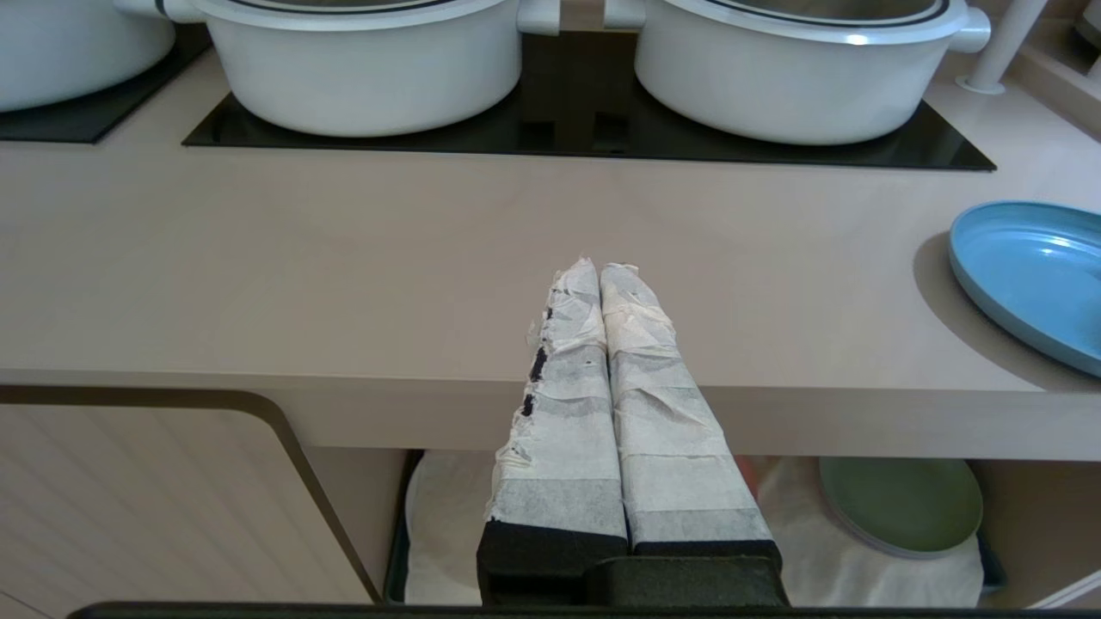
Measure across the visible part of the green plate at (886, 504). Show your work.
Real size: about 19.9 cm
Edge pixels: (828, 504), (983, 506)
Size in the image = sqrt((983 - 828)^2 + (506 - 504)^2) = 155 px
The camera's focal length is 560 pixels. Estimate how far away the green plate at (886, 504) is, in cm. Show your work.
Distance = focal length * real size / size in the image = 560 * 19.9 / 155 = 71.9 cm
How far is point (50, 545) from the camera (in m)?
0.534
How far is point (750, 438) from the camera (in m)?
0.390
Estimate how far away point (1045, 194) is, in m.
0.532
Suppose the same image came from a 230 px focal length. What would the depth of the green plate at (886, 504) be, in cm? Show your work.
Distance = focal length * real size / size in the image = 230 * 19.9 / 155 = 29.5 cm
